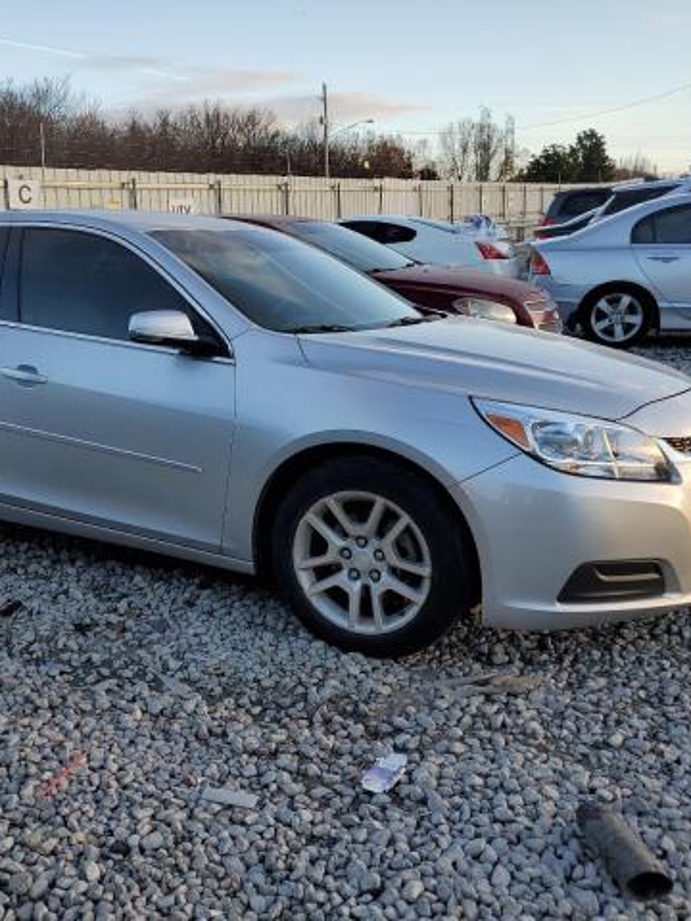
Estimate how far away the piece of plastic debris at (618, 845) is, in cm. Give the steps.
Edge pixels: (580, 803), (658, 897)
Physical span ≈ 29.7 cm
Span in pixels = √((658 − 580)² + (897 − 803)²) = 122 px
Focal length ≈ 1070 px
Distance from the camera = focal length × physical span ÷ span in pixels = 1070 × 29.7 ÷ 122 = 260.5 cm
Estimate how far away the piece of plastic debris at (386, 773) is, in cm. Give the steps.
Edge pixels: (403, 754), (367, 792)
Physical span ≈ 15.1 cm
Span in pixels = √((403 − 367)² + (792 − 754)²) = 52 px
Distance from the camera = focal length × physical span ÷ span in pixels = 1070 × 15.1 ÷ 52 = 310.7 cm
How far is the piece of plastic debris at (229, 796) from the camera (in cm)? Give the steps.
Edge pixels: (200, 795), (257, 802)
Physical span ≈ 16.2 cm
Span in pixels = √((257 − 200)² + (802 − 795)²) = 57 px
Distance from the camera = focal length × physical span ÷ span in pixels = 1070 × 16.2 ÷ 57 = 304.1 cm
